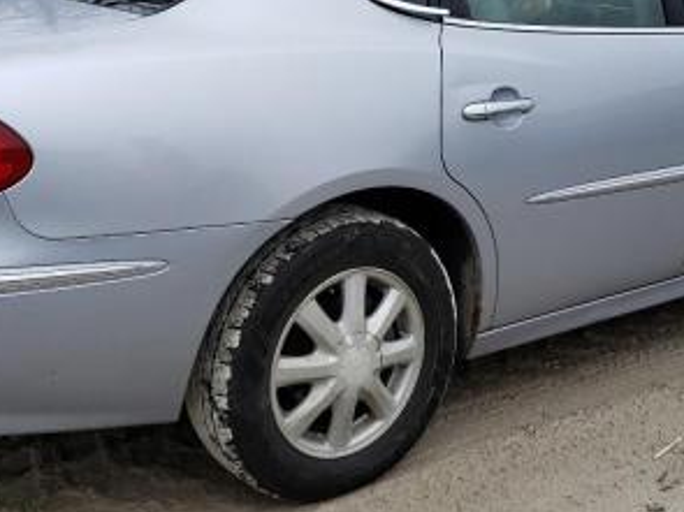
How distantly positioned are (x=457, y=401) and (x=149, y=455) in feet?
3.08

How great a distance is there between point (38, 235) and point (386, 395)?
1039 millimetres

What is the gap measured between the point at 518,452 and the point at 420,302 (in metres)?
0.59

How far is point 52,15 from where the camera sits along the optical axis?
9.86ft

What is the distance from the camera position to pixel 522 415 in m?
3.84

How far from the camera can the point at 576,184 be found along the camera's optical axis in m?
3.56

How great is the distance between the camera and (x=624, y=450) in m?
3.62

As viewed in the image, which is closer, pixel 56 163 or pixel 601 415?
pixel 56 163

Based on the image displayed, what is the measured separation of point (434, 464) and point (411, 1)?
4.00 feet

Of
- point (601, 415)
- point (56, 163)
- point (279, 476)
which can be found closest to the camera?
point (56, 163)

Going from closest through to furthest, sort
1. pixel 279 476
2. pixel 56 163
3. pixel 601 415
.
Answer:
pixel 56 163 < pixel 279 476 < pixel 601 415

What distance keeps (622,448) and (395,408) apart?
2.35 feet

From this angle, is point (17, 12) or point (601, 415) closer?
point (17, 12)

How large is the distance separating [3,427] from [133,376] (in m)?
0.29

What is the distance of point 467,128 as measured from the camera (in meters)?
3.30

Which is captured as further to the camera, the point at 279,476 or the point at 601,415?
the point at 601,415

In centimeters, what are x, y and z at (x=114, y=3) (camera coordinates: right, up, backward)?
(-53, 59, -308)

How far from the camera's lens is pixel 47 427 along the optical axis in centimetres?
286

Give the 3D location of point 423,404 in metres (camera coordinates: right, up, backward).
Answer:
(0.21, -0.38, -3.40)

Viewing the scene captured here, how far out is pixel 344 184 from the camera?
10.0ft

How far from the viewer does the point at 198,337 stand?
2939 millimetres

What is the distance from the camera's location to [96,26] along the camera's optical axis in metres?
2.90

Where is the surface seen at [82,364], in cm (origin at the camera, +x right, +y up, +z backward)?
(-55, -23, -280)
